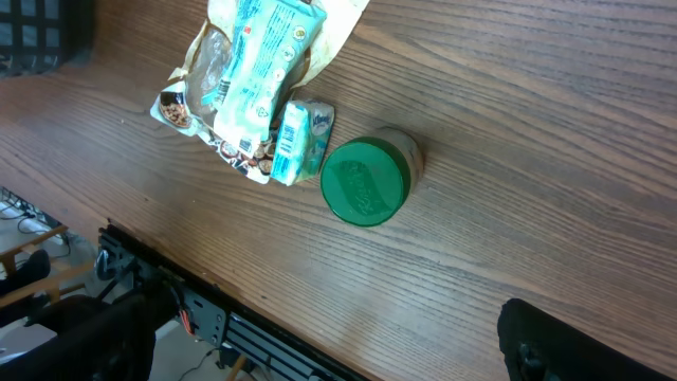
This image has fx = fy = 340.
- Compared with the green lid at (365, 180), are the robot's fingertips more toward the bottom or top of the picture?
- The robot's fingertips are nearer the bottom of the picture than the green lid at (365, 180).
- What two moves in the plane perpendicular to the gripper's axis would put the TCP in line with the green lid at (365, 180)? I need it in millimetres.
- Move the gripper 21 mm right and 27 mm down.
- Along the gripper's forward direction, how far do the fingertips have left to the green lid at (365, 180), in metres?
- Approx. 0.159 m.
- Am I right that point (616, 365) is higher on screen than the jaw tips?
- No.
